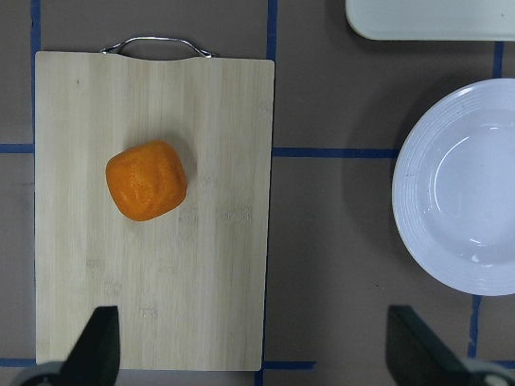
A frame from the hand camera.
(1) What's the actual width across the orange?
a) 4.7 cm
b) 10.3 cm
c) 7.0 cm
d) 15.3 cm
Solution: c
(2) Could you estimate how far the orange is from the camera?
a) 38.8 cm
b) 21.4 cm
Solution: a
